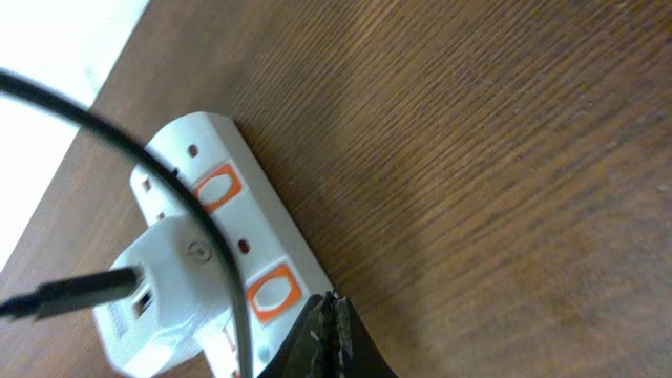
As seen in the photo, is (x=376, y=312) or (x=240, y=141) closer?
(x=376, y=312)

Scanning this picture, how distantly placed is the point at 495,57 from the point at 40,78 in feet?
0.993

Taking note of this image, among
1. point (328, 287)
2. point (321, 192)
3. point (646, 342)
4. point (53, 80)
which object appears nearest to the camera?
point (646, 342)

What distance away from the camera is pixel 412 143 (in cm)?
15.2

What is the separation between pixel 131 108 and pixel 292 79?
0.160 metres

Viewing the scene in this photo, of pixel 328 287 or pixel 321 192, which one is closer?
pixel 328 287

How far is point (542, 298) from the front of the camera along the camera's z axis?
12.5 centimetres

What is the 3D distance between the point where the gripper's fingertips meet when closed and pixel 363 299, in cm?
7.1

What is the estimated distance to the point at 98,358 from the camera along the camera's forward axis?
29.1cm

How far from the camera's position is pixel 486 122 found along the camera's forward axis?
0.446 ft

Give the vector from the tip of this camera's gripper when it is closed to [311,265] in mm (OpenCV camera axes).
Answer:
(-10, 0, 60)

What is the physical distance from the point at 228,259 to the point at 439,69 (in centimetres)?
12.0

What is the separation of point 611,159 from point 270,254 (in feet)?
0.439

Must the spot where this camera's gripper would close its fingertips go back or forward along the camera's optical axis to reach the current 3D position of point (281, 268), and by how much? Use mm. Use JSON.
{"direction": "forward", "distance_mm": 54}

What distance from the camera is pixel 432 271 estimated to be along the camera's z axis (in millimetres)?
146

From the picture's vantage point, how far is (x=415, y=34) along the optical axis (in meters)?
0.152

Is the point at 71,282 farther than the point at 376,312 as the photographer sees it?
No

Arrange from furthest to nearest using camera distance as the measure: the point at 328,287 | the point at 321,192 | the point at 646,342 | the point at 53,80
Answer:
the point at 53,80
the point at 321,192
the point at 328,287
the point at 646,342

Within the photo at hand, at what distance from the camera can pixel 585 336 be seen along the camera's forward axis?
4.64 inches

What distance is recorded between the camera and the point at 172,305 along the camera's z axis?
131mm

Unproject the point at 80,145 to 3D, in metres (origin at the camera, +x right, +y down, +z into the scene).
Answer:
(-0.234, -0.039, 0.313)

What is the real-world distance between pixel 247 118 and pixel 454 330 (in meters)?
0.156

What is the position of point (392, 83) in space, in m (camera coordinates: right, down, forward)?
(0.027, -0.048, 0.157)

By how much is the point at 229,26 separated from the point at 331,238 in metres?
0.149

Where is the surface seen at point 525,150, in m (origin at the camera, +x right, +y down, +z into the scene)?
(0.073, -0.014, 0.129)

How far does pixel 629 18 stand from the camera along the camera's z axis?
11.4 centimetres

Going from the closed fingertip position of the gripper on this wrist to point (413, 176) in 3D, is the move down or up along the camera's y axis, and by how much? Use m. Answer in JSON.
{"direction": "up", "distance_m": 0.040}
